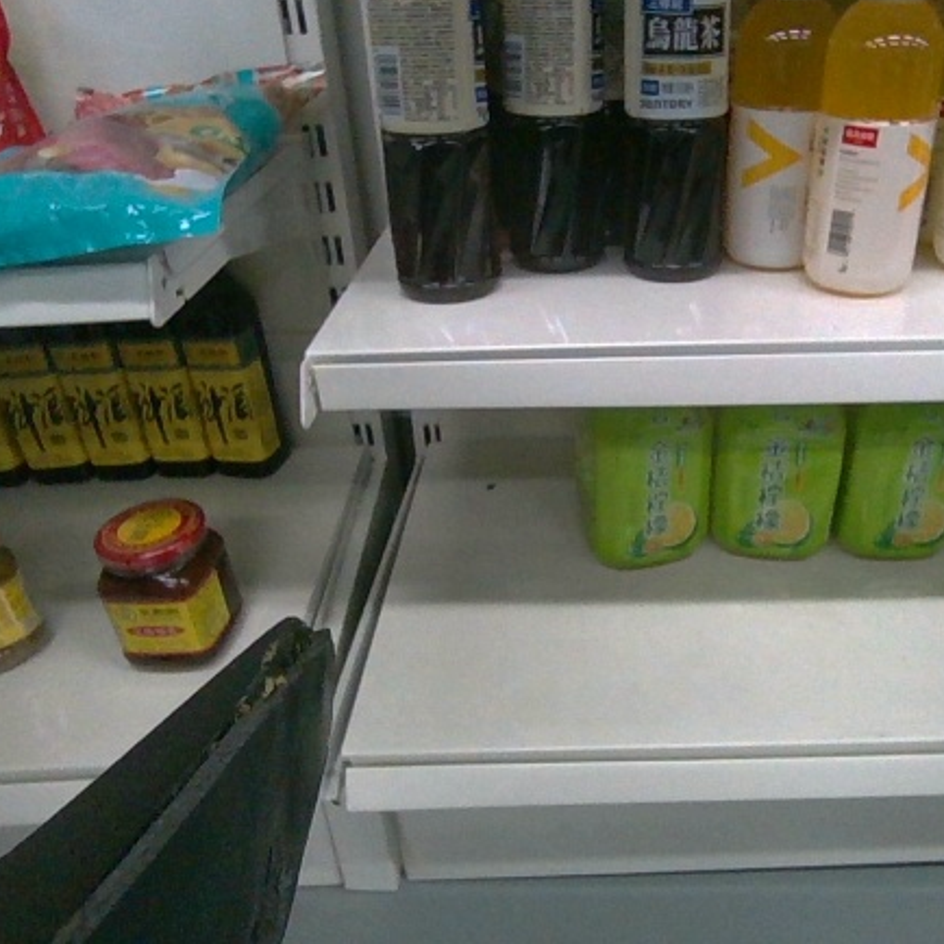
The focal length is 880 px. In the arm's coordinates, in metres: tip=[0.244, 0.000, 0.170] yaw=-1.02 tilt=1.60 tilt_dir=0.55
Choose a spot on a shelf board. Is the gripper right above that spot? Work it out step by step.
Shelf board: at (129, 281)
Spot straight below the gripper: below the picture
Offset right in the picture ≈ -0.240 m
Offset up in the picture ≈ 0.346 m
Picture right, in the arm's axes = (cos(yaw), sin(yaw)) = (cos(-1.02), sin(-1.02)) = (0.523, -0.852)
Picture up, in the arm's axes = (-sin(yaw), cos(yaw)) = (0.852, 0.523)
Move = offset right × picture right + offset up × picture up = -0.240 × (0.523, -0.852) + 0.346 × (0.852, 0.523) = (0.169, 0.385) m
Target = tip + move = (0.244, 0.000) + (0.169, 0.385) = (0.413, 0.385) m
Length of the move = √(0.169² + 0.385²) = 0.420 m
Lined up (within 0.02 m)? 0.420 ≥ 0.02, so no
